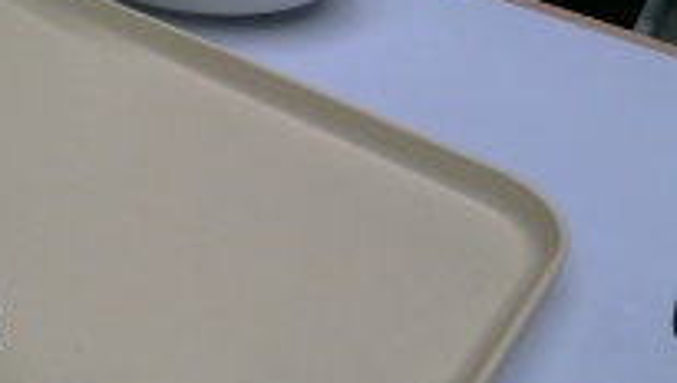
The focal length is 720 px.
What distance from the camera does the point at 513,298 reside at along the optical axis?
0.222 metres

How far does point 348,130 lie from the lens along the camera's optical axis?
0.912 ft

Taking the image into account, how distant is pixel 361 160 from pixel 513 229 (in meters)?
0.060

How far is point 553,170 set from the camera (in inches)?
11.82

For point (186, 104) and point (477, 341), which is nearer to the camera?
point (477, 341)

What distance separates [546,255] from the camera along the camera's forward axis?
0.234 meters

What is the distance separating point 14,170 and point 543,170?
202 mm

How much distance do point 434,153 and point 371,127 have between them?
1.04 inches

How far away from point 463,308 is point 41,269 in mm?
124

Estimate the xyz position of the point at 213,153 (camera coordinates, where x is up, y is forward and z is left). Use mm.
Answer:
(14, 260, 46)

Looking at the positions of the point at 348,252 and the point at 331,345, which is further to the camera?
the point at 348,252

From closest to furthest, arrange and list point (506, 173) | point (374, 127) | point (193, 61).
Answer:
point (506, 173), point (374, 127), point (193, 61)

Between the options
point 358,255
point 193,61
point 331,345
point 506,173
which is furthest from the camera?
point 193,61

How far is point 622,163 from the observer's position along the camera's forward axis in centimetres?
31.3

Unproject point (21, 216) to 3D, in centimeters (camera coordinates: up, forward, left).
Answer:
(-0.8, 21.5, 9.9)

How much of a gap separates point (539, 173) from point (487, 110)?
48 mm

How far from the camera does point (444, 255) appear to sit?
0.235m

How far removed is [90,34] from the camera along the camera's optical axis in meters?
0.319

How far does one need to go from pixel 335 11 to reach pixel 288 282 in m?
0.222

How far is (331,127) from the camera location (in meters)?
0.280

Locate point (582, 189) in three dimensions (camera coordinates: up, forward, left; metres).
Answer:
(0.001, 0.292, -0.095)

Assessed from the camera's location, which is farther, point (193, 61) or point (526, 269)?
point (193, 61)

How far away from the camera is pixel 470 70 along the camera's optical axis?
14.29 inches
